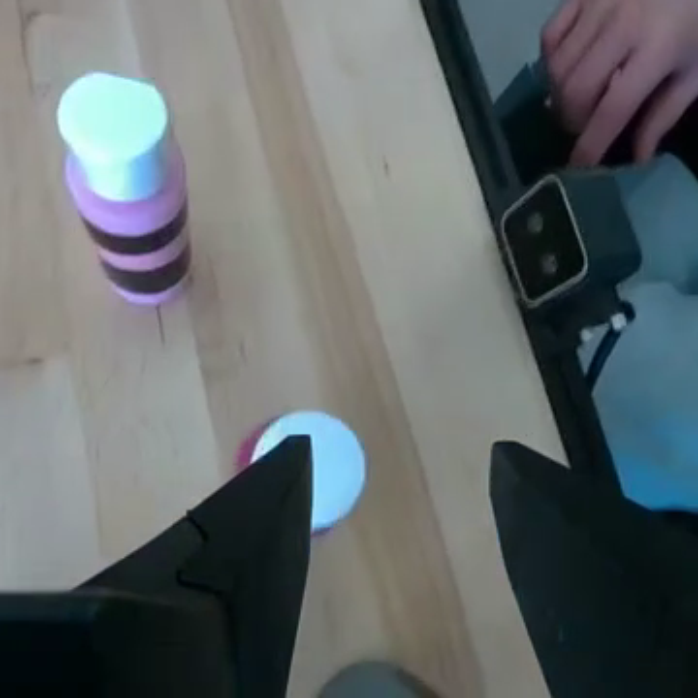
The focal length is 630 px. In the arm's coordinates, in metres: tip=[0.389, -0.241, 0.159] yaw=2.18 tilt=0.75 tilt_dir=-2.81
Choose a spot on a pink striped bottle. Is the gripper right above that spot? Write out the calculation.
Pink striped bottle: pixel (123, 189)
Going straight down, the gripper lands at: (350, 496)
Offset right in the image ~ -0.060 m
Offset up in the image ~ 0.081 m
Image right, in the arm's axes = (cos(yaw), sin(yaw)) = (cos(2.18), sin(2.18)) = (-0.572, 0.820)
Image up, in the arm's axes = (-sin(yaw), cos(yaw)) = (-0.820, -0.572)
Move = offset right * image right + offset up * image up = -0.060 * (-0.572, 0.820) + 0.081 * (-0.820, -0.572) = (-0.032, -0.096) m
New position = tip + move = (0.389, -0.241) + (-0.032, -0.096) = (0.357, -0.337) m
Distance to move = sqrt((-0.032)**2 + (-0.096)**2) = 0.101 m
Lined up (within 0.02 m)? 0.101 >= 0.02, so no
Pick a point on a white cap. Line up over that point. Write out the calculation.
White cap: pixel (338, 466)
Going straight down, the gripper lands at: (350, 496)
Offset right in the image ~ -0.003 m
Offset up in the image ~ 0.007 m
Image right, in the arm's axes = (cos(yaw), sin(yaw)) = (cos(2.18), sin(2.18)) = (-0.572, 0.820)
Image up, in the arm's axes = (-sin(yaw), cos(yaw)) = (-0.820, -0.572)
Move = offset right * image right + offset up * image up = -0.003 * (-0.572, 0.820) + 0.007 * (-0.820, -0.572) = (-0.004, -0.006) m
New position = tip + move = (0.389, -0.241) + (-0.004, -0.006) = (0.385, -0.247) m
Distance to move = sqrt((-0.004)**2 + (-0.006)**2) = 0.007 m
Lined up before the move (within 0.02 m)? 0.007 < 0.02, so yes
